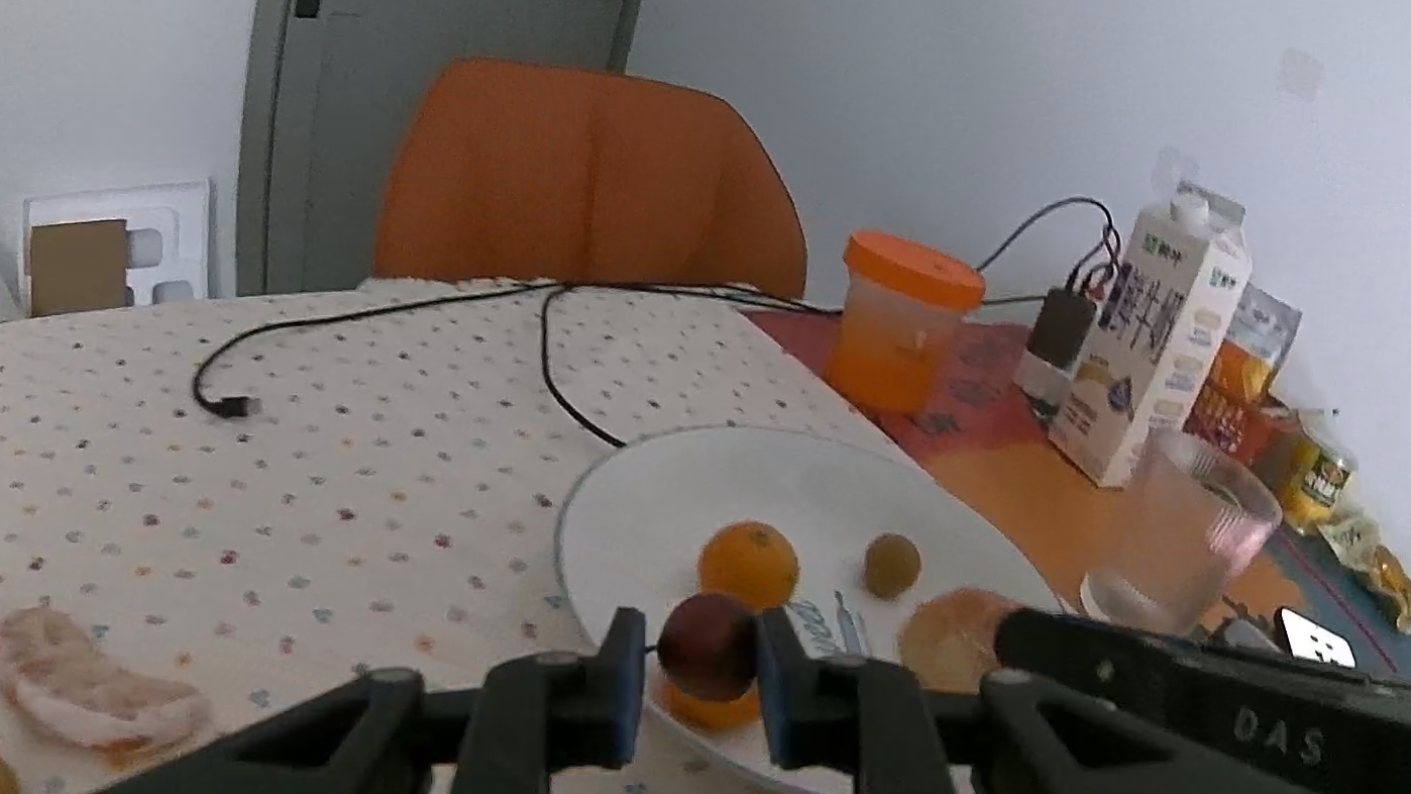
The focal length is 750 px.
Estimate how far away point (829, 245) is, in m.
1.176
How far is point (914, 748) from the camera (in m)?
0.078
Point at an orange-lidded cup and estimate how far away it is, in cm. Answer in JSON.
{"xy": [906, 304], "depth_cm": 46.9}
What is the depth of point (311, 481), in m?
0.296
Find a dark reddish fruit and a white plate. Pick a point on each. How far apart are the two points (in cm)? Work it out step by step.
Dark reddish fruit: at (711, 637), depth: about 14.1 cm
White plate: at (638, 519), depth: about 29.0 cm
Difference across the image: about 2.8 cm
Depth difference = 29.0 - 14.1 = 14.9 cm
Straight-line distance = sqrt(difference across the image^2 + depth difference^2) = sqrt(2.8^2 + 14.9^2) = 15.2 cm
